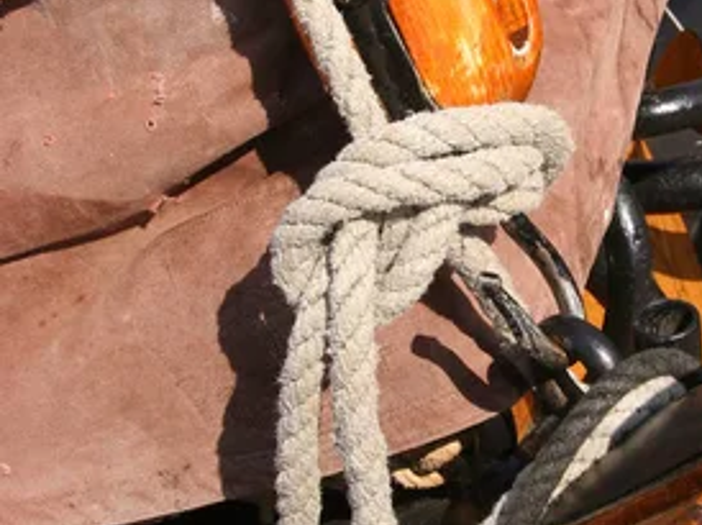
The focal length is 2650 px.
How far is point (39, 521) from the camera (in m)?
1.675
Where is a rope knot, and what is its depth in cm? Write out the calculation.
Pixel: (416, 198)
Edges: (275, 277), (559, 121)
Size in pixels = √((559 - 275)² + (277 - 121)²) = 324 px
Actual size ≈ 19.6 cm
Depth = focal length · actual size / size in pixels = 2650 · 19.6 / 324 = 160.3 cm
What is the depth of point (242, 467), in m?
1.691
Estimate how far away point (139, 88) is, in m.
1.672
